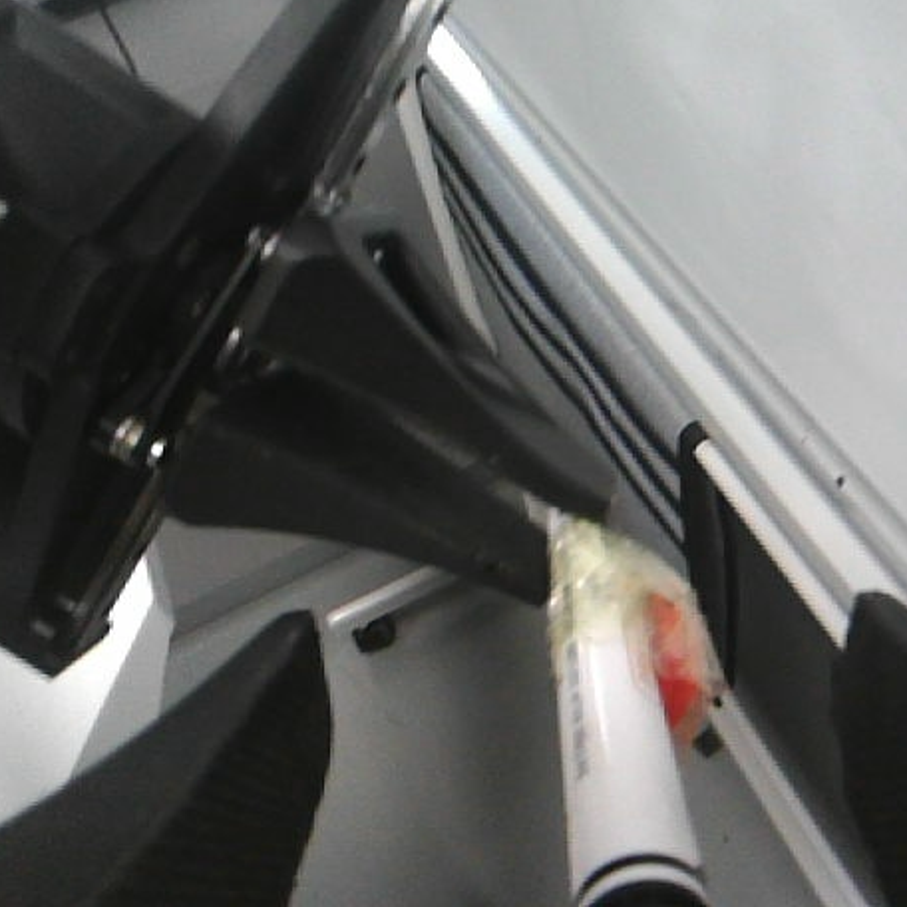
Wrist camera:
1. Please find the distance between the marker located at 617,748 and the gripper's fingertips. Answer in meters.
0.009 meters
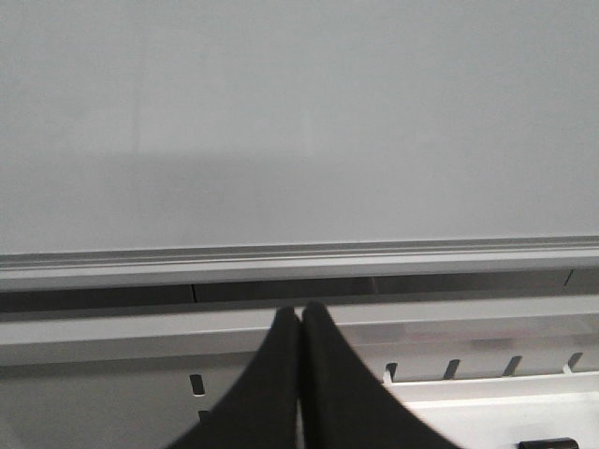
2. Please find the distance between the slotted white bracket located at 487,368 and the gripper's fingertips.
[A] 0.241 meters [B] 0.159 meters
A
